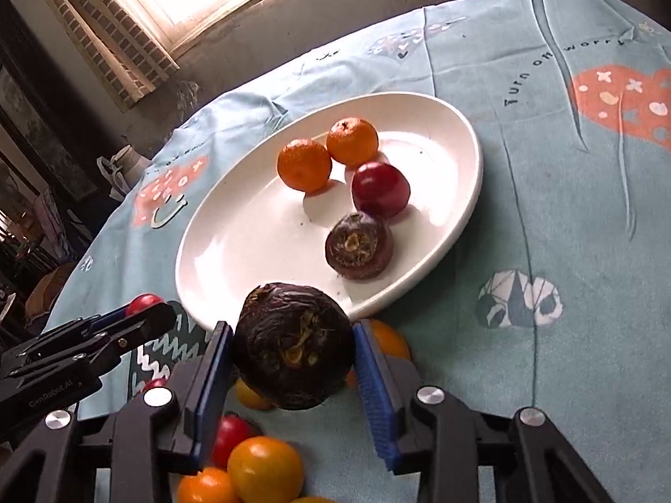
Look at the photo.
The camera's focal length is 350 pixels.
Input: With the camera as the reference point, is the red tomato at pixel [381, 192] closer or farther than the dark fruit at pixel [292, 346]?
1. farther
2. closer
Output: 1
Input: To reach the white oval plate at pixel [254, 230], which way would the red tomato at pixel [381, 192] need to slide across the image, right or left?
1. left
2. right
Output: 1
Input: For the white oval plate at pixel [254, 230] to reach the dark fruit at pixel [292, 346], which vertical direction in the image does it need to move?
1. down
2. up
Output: 1
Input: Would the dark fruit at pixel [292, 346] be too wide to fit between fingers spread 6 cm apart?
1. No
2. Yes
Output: 1
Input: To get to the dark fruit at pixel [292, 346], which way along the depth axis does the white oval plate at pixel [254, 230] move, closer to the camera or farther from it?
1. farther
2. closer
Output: 2
